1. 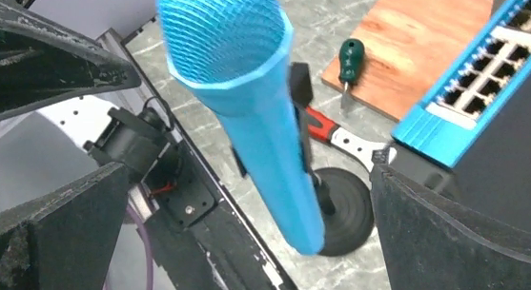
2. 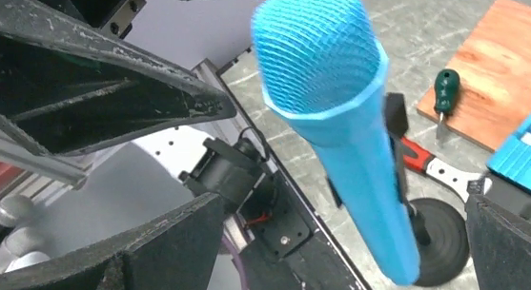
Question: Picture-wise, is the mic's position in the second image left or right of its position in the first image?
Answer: right

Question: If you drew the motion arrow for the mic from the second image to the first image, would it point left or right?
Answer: left

